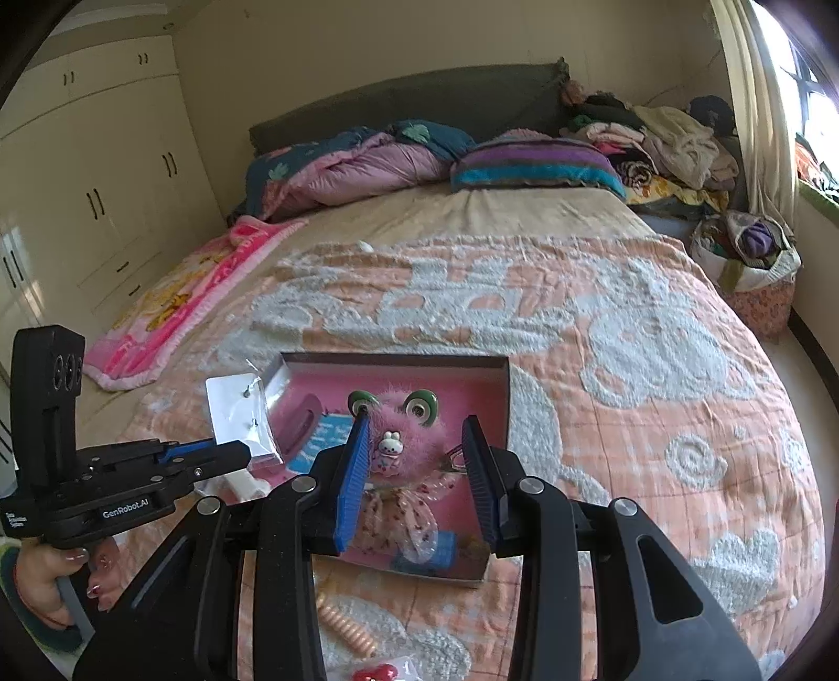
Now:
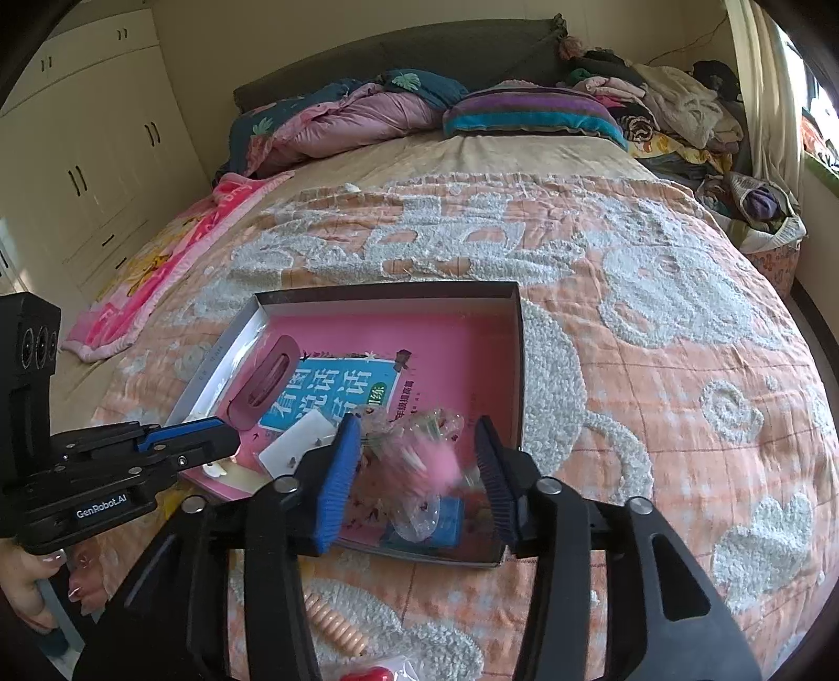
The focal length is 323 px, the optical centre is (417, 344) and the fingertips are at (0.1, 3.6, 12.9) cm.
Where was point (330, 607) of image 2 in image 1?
[347, 617]
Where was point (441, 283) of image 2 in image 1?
[444, 354]
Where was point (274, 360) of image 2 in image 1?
[301, 415]
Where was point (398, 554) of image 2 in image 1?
[404, 573]
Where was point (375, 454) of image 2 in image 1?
[388, 496]
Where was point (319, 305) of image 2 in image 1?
[338, 367]
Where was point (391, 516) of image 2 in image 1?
[400, 545]
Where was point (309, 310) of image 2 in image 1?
[329, 370]
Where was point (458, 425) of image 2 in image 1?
[455, 477]
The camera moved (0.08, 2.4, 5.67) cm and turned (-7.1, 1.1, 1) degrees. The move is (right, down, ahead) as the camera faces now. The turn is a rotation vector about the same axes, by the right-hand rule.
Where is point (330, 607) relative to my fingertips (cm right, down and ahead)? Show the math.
In image 1: (347, 617)
Lens distortion: too large to triangulate
Depth by eye: about 15.2 cm
Right of the camera: about -5.6 cm
Down from the camera: about 17.2 cm
From the fingertips = (right, down, depth) - fingertips = (-5.6, 17.2, 15.2) - (0.1, 3.6, 12.9) = (-5.7, 13.6, 2.3) cm
Between the fingers? no
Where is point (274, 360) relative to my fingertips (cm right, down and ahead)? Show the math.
In image 1: (301, 415)
Lens distortion: too large to triangulate
Depth by eye: about 27.9 cm
Right of the camera: about -13.2 cm
Down from the camera: about 1.5 cm
From the fingertips = (right, down, depth) - fingertips = (-13.2, 1.5, 27.9) - (0.1, 3.6, 12.9) = (-13.3, -2.1, 15.0) cm
Between the fingers? no
